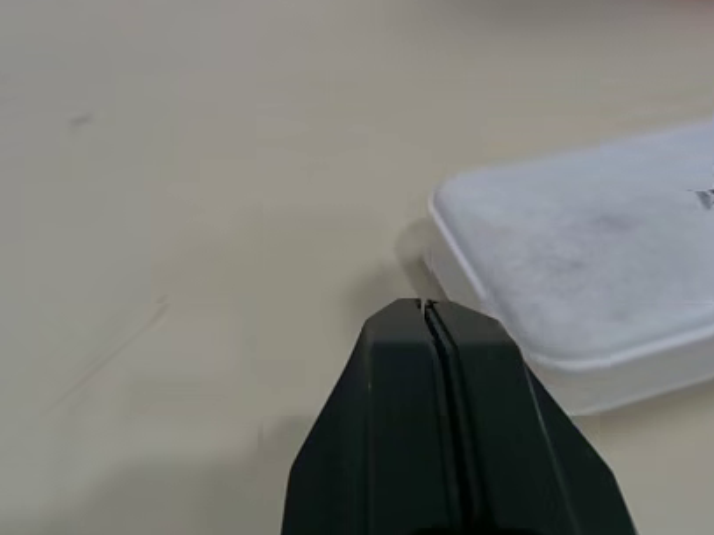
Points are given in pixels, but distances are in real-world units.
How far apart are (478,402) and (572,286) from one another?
0.332 feet

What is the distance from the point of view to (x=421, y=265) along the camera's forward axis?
215 millimetres

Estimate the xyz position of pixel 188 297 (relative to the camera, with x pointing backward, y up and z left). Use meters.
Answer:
(-0.218, -0.009, 0.053)

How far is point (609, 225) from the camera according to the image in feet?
0.571

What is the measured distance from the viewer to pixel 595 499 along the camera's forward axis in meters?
0.061

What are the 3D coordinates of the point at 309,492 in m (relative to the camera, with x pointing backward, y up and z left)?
(-0.063, -0.021, 0.004)

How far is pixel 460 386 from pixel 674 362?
0.104m

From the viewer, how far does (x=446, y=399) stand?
0.223 feet

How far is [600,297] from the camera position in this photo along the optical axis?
0.512 feet

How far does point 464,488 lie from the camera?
60 mm

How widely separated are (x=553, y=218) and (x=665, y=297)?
37 mm

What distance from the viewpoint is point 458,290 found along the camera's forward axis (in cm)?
17.9

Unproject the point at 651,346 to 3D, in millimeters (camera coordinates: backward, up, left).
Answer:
(-148, -17, -64)

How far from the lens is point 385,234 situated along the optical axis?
227 millimetres

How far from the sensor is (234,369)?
0.642ft

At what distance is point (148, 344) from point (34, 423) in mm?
37

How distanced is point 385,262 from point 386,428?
0.154 metres

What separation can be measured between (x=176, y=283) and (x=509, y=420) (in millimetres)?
174
